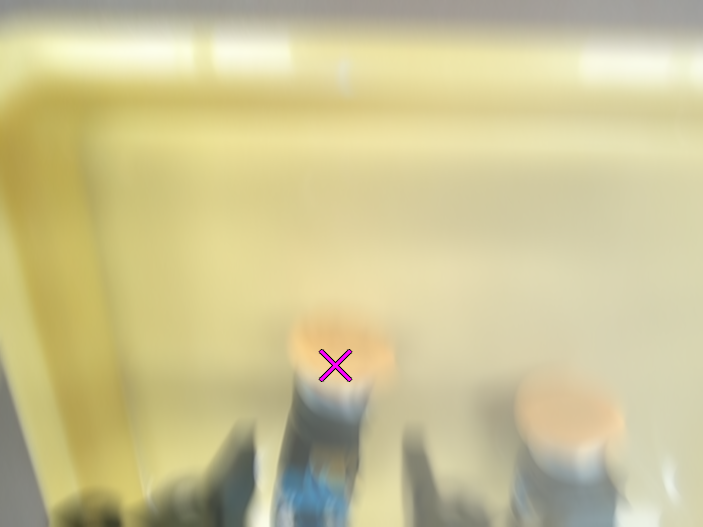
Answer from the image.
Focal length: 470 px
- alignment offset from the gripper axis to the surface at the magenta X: right: 0.0 inches and up: 1.3 inches
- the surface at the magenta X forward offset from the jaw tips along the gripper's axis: 0.2 inches
